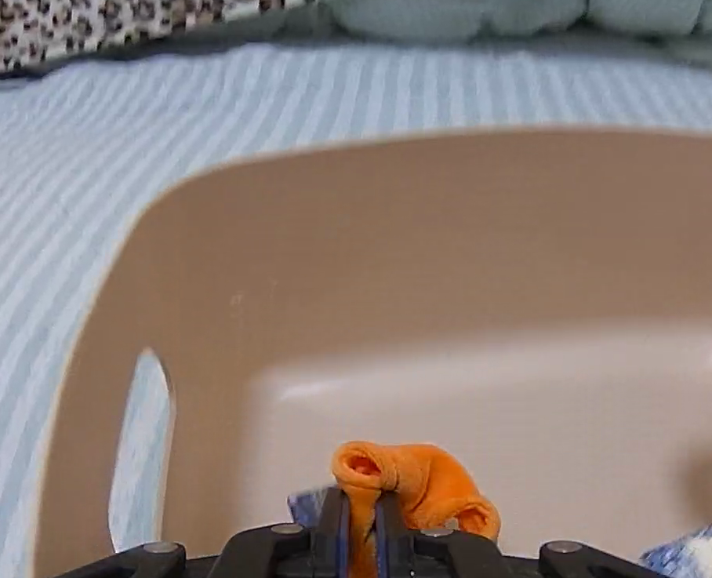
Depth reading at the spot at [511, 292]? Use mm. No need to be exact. 257 millimeters
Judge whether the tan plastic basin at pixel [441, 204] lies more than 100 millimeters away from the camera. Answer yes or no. yes
